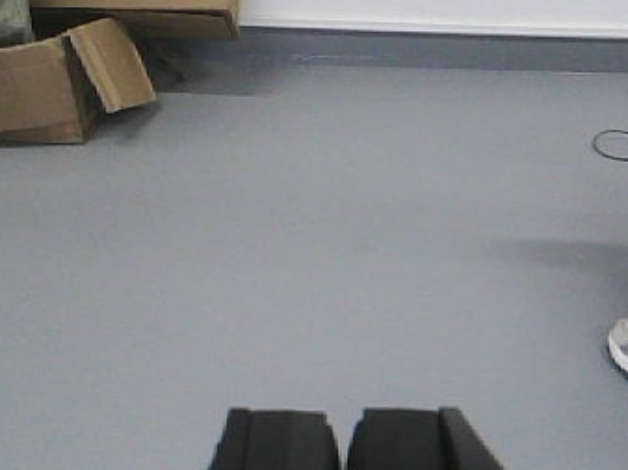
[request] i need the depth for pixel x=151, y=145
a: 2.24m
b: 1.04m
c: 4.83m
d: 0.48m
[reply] a
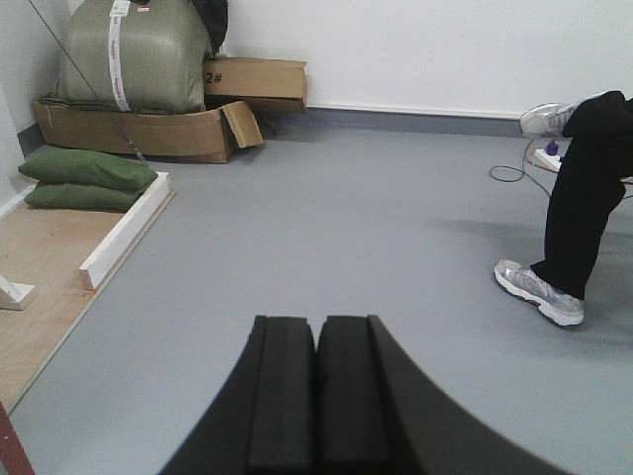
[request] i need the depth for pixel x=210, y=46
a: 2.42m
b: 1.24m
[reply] a
